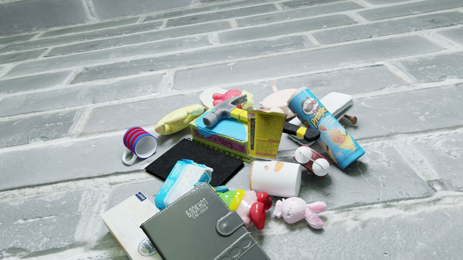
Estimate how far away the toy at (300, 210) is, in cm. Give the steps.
Edges: (273, 213), (323, 222)
Real size: about 10.9 cm
Apparent size = sqrt((323 - 273)^2 + (222 - 213)^2) = 51 px
Focal length: about 330 px
Depth = focal length * real size / apparent size = 330 * 10.9 / 51 = 70.5 cm
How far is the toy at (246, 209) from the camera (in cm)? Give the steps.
Edges: (219, 197), (271, 197)
Real size: about 11.3 cm
Apparent size = 271 - 219 = 52 px
Depth = focal length * real size / apparent size = 330 * 11.3 / 52 = 71.7 cm
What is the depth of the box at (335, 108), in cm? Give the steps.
Edges: (292, 140), (347, 94)
Real size: about 20.7 cm
Apparent size = sqrt((347 - 292)^2 + (140 - 94)^2) = 72 px
Depth = focal length * real size / apparent size = 330 * 20.7 / 72 = 94.9 cm
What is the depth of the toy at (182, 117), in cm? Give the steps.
Edges: (155, 131), (204, 107)
Real size: about 17.1 cm
Apparent size = sqrt((204 - 155)^2 + (131 - 107)^2) = 55 px
Depth = focal length * real size / apparent size = 330 * 17.1 / 55 = 102.6 cm
